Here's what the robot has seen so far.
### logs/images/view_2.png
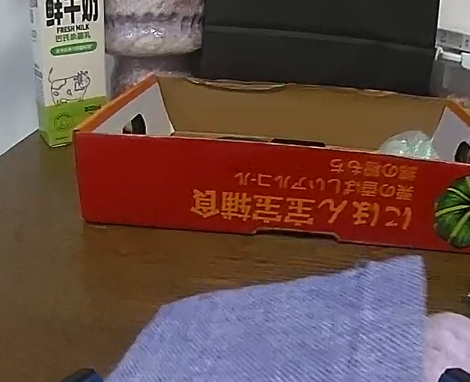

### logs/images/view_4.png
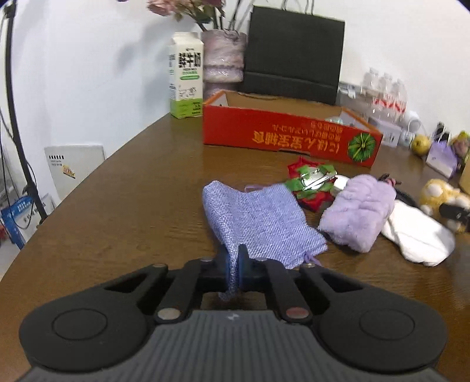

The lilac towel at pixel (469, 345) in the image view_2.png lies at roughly 19 centimetres from the camera.
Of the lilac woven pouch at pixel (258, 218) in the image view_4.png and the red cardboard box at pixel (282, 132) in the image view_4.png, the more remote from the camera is the red cardboard box.
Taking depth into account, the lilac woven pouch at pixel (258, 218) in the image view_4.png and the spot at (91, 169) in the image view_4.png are 92 centimetres apart.
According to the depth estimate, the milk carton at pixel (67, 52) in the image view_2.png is 52 centimetres from the camera.
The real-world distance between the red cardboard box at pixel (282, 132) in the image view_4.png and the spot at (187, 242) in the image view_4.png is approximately 24 centimetres.
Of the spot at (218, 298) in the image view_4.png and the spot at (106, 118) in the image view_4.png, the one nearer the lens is the spot at (218, 298) in the image view_4.png.
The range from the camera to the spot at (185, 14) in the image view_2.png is 55 centimetres.
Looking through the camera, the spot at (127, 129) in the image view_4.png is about 72 centimetres away.
